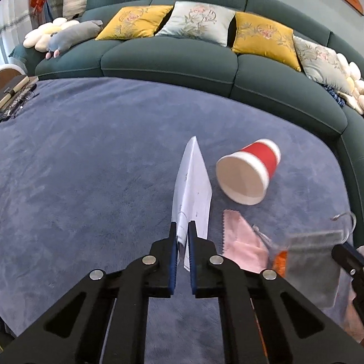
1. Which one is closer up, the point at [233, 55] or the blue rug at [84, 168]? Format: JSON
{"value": "blue rug at [84, 168]"}
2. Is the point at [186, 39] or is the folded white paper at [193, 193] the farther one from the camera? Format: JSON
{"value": "point at [186, 39]"}
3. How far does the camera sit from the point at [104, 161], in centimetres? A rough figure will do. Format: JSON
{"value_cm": 24}
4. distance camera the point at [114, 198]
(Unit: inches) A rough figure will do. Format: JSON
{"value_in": 8}
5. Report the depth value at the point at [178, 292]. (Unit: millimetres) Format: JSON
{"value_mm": 162}
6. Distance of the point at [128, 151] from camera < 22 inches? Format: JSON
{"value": true}
